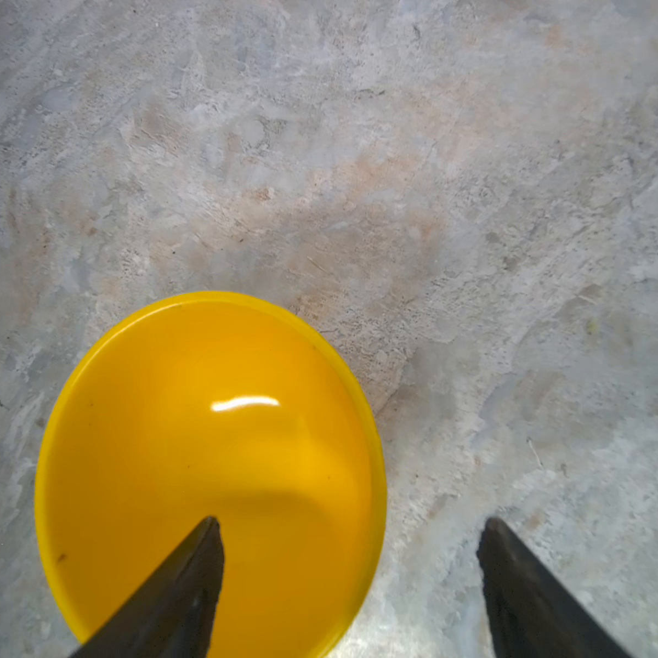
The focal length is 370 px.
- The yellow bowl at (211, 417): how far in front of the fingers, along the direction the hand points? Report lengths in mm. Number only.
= 59
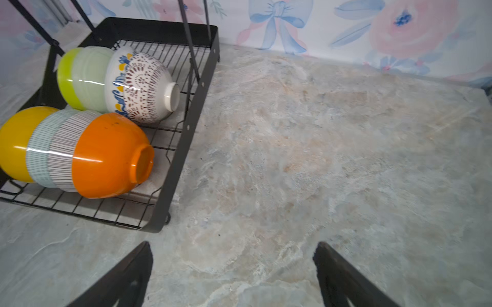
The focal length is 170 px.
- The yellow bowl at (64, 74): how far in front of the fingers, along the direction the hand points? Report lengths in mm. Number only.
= 229
